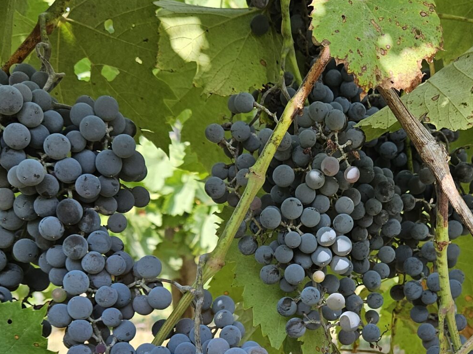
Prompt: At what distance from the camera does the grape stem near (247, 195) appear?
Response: 41.8 cm

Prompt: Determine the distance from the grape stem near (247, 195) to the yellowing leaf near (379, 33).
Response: 9.4 cm

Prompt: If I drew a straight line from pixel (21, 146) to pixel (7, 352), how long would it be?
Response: 9.5 cm

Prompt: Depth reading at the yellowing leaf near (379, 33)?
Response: 43.4 cm

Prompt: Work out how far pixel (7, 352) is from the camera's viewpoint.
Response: 44.4 cm

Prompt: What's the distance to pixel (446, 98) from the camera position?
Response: 46.2 cm

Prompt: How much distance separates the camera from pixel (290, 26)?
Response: 52.2 cm

